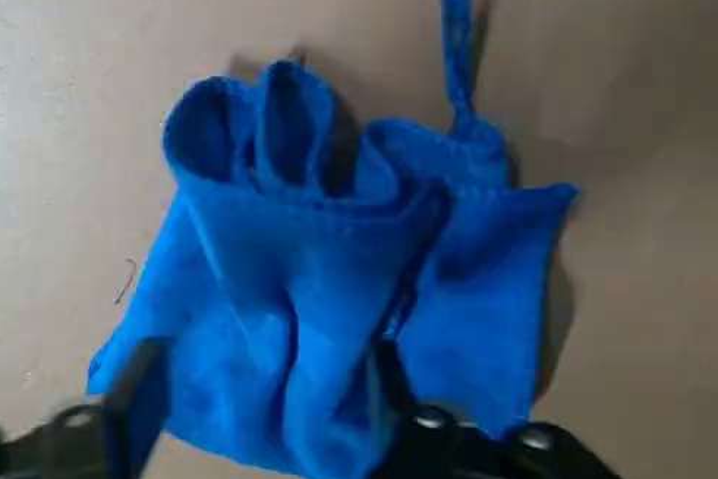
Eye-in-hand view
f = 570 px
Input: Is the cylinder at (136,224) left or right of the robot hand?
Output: I don't see the cylinder anywhere in the frame.
Input: Where in the image can you see the cloth?
Output: (314,248)
